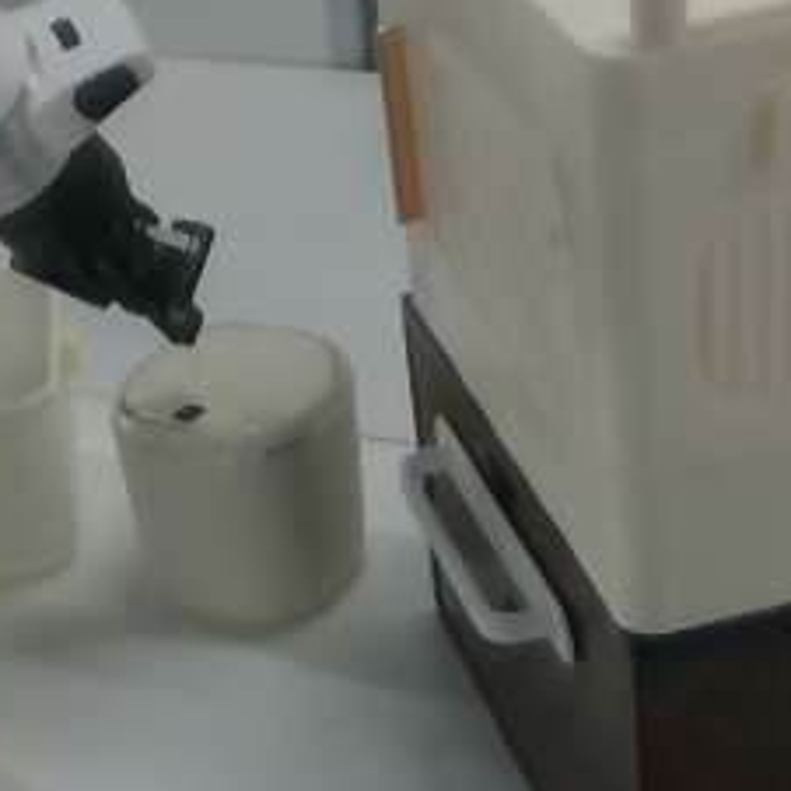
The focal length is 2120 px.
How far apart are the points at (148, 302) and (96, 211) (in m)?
0.096
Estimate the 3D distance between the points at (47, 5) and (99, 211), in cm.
10.2
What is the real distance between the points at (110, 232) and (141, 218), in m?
0.019
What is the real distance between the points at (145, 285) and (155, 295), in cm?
1.2
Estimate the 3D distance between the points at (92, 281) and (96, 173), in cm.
8.9
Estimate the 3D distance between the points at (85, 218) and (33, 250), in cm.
3.2
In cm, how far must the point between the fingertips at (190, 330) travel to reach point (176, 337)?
1.4
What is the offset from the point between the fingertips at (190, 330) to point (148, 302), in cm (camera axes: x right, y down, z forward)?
-2.0, -1.0, -4.9
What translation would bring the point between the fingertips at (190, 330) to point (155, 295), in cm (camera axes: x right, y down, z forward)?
-1.6, -1.3, -5.5
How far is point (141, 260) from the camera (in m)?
1.095
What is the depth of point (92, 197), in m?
1.047
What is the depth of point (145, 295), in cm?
112.3
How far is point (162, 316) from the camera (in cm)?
115.4
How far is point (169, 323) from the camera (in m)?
1.160
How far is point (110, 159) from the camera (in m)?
1.060
